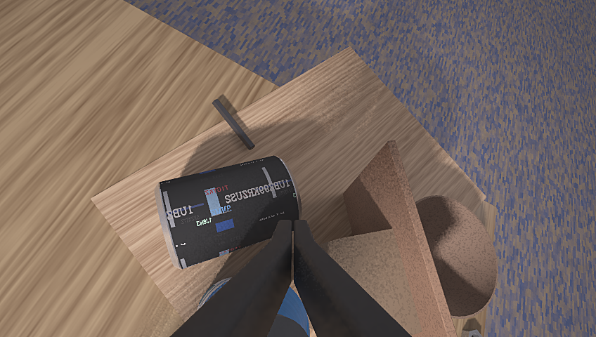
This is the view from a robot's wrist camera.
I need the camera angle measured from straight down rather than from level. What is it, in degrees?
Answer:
27 deg
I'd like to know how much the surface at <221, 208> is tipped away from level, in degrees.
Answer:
9 deg
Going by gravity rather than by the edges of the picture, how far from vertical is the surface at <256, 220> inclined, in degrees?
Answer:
54 deg
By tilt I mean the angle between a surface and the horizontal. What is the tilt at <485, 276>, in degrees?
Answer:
73 deg
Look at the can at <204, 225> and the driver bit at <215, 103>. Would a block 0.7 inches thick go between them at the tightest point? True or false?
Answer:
True
